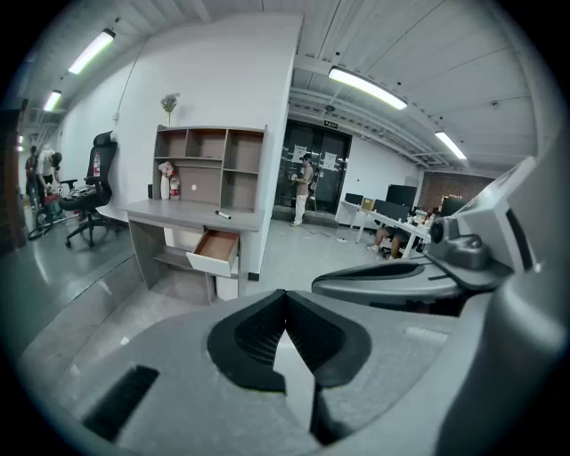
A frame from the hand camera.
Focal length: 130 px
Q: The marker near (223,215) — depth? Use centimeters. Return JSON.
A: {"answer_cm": 73.2}
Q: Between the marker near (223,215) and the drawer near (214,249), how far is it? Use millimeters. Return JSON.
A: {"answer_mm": 205}
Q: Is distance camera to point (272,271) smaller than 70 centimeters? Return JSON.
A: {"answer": false}
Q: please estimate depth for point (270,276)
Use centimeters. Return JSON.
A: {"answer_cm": 136.9}
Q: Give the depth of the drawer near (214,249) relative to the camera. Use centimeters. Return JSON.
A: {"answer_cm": 65.1}
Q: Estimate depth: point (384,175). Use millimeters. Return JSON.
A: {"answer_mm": 3468}
